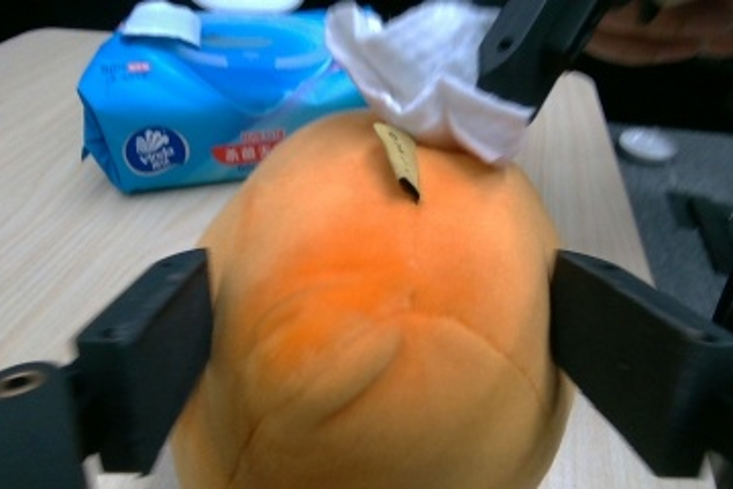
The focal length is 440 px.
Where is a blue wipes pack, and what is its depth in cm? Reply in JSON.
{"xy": [206, 82], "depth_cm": 24.3}
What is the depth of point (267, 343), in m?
0.077
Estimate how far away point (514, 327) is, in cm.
8.0
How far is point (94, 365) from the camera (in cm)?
6.1
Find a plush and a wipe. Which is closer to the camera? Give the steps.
Plush: pixel (383, 382), depth: about 7.3 cm
Wipe: pixel (408, 58), depth: about 9.3 cm
Depths: 7.3 < 9.3
Answer: plush
